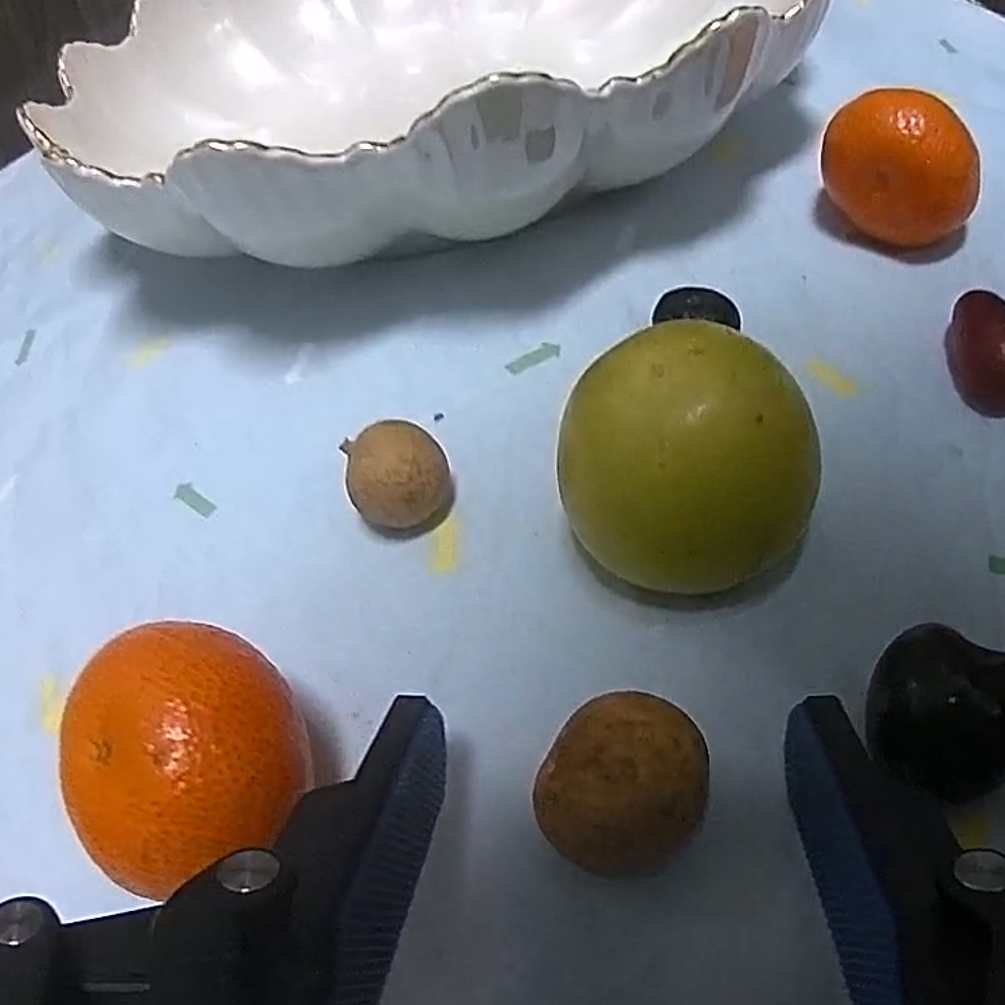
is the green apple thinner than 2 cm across No
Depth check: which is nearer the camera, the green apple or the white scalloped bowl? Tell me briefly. The green apple, it seems.
